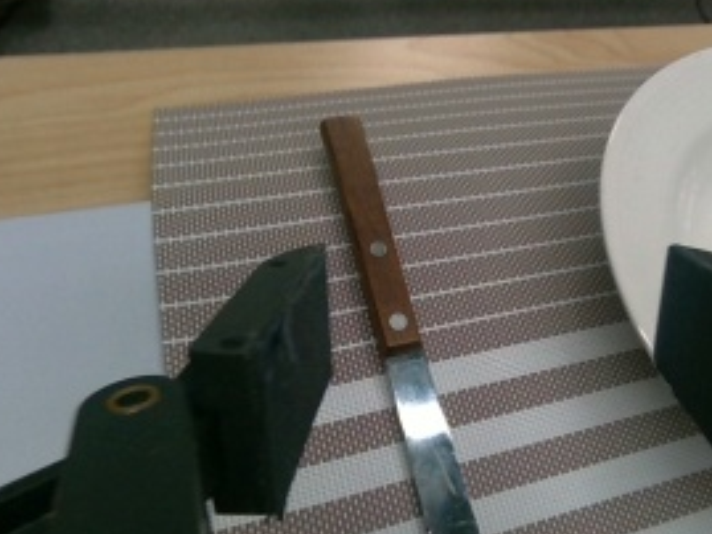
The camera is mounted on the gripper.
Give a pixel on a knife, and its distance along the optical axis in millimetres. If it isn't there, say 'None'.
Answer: (x=406, y=358), 193 millimetres
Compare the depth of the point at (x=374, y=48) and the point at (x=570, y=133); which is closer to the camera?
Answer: the point at (x=570, y=133)
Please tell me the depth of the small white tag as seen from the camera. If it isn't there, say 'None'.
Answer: None
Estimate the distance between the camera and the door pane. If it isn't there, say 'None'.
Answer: None
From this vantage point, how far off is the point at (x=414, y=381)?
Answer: 188 millimetres
